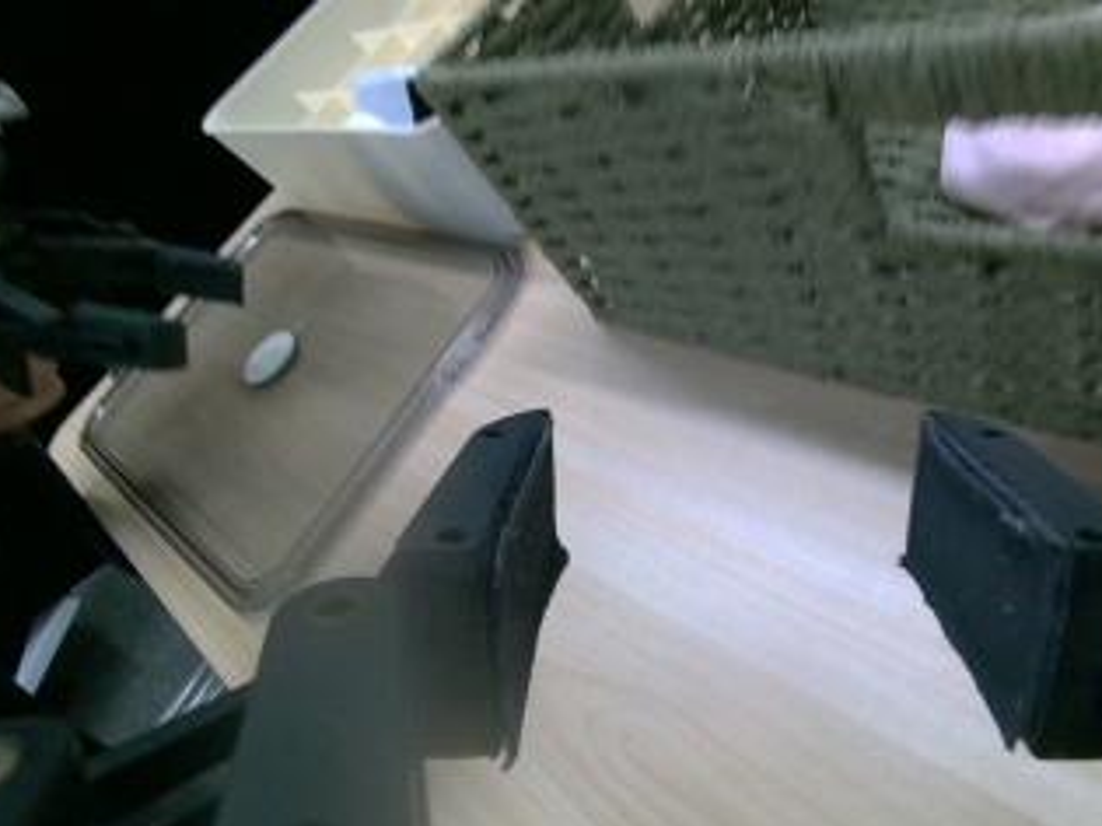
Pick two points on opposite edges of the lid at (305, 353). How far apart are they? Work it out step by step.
Real size ≈ 20.0 cm
Endpoints: (166, 536), (398, 233)
Size in the image = √((398 - 166)² + (536 - 233)²) = 382 px
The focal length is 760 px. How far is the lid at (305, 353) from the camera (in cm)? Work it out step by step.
Depth = focal length · real size / size in the image = 760 · 20.0 / 382 = 39.8 cm
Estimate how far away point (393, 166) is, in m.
0.371
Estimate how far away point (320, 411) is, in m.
0.376
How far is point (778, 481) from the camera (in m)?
0.236
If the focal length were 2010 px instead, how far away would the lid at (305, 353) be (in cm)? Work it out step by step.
Depth = focal length · real size / size in the image = 2010 · 20.0 / 382 = 105.2 cm
